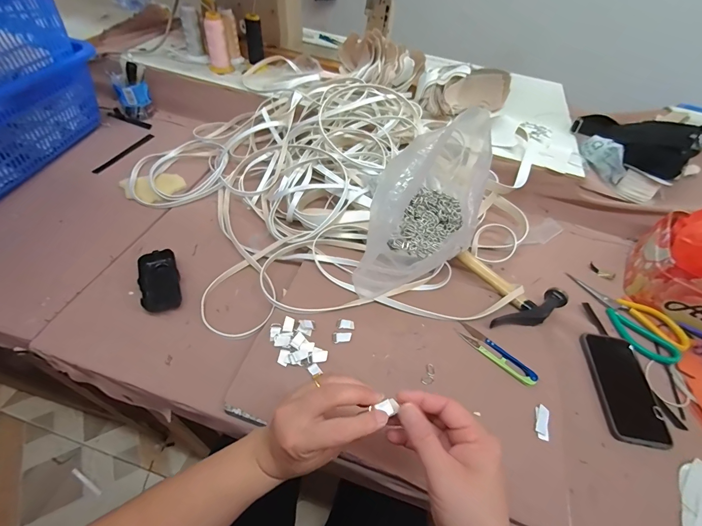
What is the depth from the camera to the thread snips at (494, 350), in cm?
46.2
